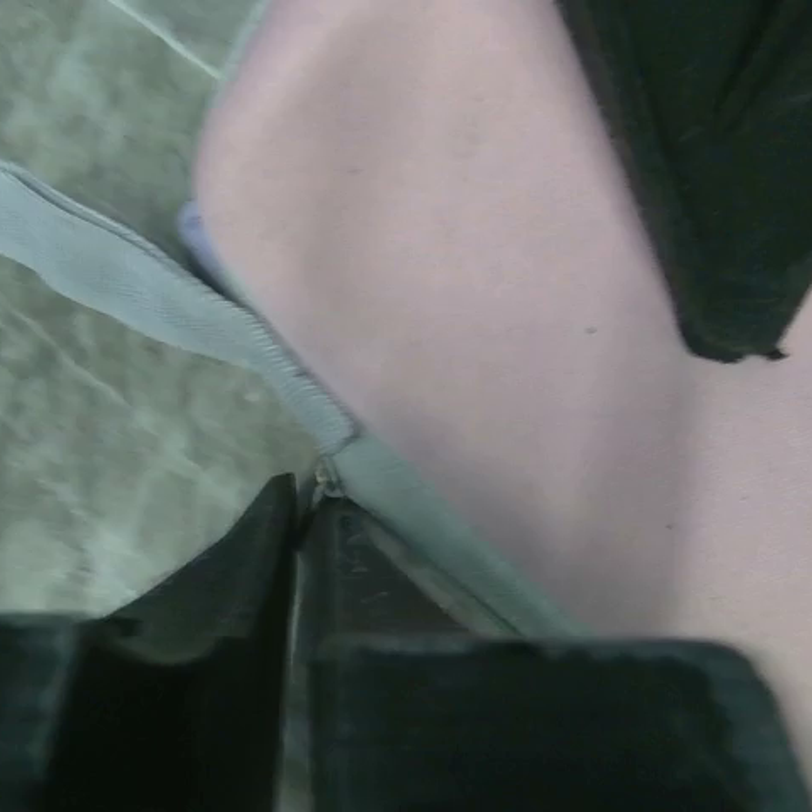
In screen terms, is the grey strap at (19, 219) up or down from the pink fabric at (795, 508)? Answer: up
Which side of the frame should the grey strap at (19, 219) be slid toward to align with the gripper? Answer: right
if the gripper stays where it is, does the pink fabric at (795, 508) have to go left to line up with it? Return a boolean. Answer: True
